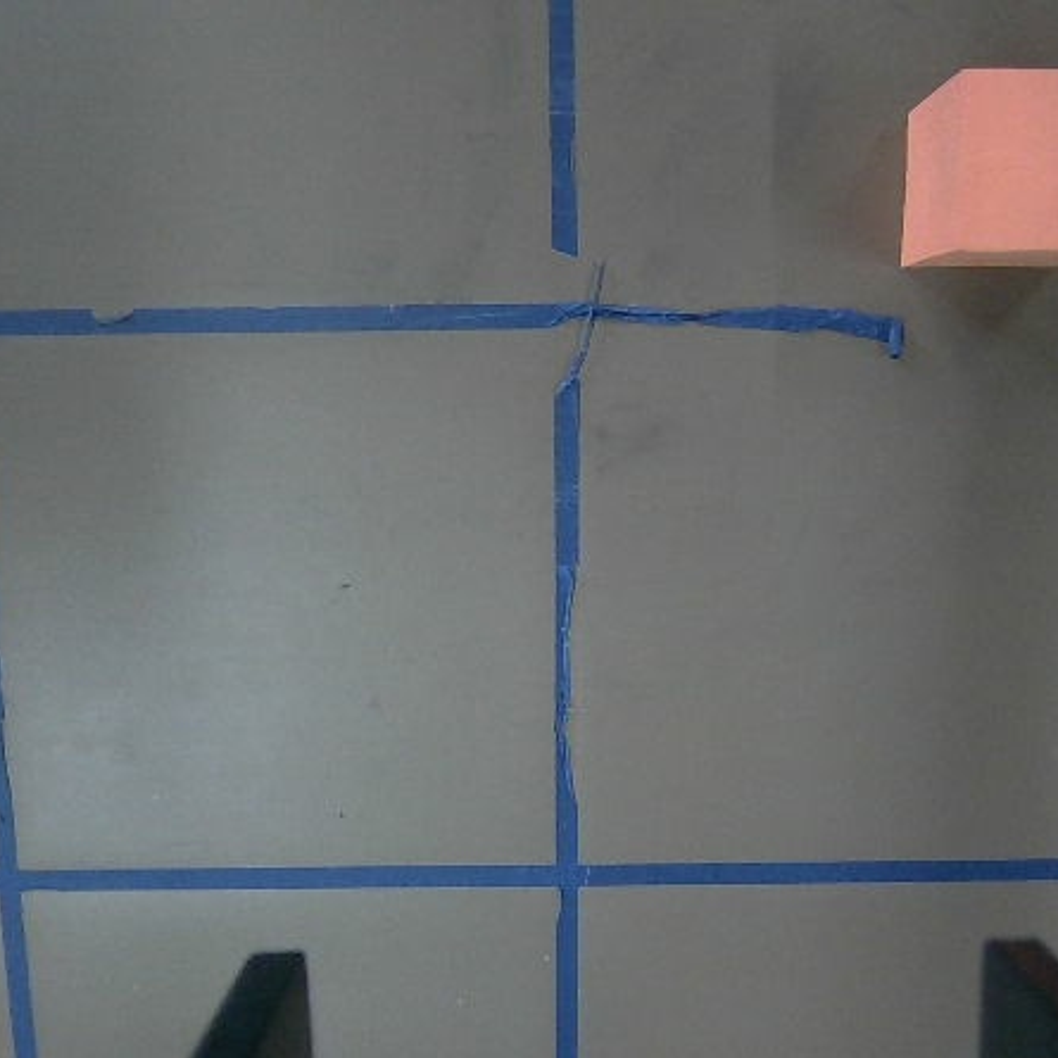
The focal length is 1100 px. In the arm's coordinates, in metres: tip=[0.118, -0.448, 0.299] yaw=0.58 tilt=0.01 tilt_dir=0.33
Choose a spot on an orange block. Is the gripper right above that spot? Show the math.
Orange block: pixel (1021, 162)
Going straight down, the gripper lands at: (585, 635)
Gap right in the picture ≈ 0.151 m
Gap up in the picture ≈ 0.170 m
Picture right, in the arm's axes = (cos(yaw), sin(yaw)) = (cos(0.58), sin(0.58)) = (0.836, 0.548)
Picture up, in the arm's axes = (-sin(yaw), cos(yaw)) = (-0.548, 0.836)
Move = gap right · picture right + gap up · picture up = 0.151 · (0.836, 0.548) + 0.170 · (-0.548, 0.836) = (0.033, 0.225) m
Target = tip + move = (0.118, -0.448) + (0.033, 0.225) = (0.151, -0.223) m
Distance to move = √(0.033² + 0.225²) = 0.227 m
Lined up (within 0.02 m)? 0.227 ≥ 0.02, so no
